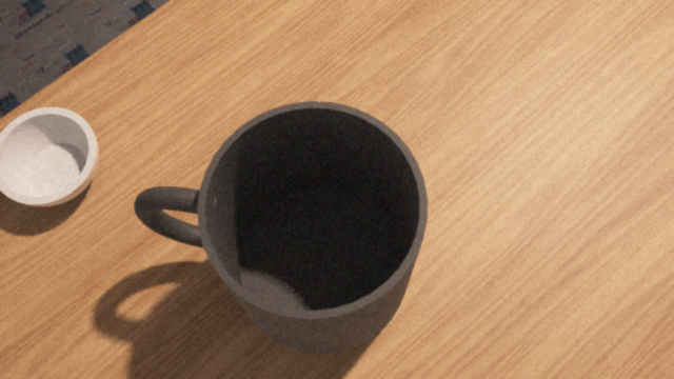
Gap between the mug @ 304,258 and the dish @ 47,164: 5 centimeters
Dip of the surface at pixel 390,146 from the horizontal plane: 89°
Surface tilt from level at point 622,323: 0°
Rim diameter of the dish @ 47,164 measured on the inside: 5 centimeters
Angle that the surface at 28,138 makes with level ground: 64°
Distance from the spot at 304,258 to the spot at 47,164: 15 centimeters
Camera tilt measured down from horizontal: 69°
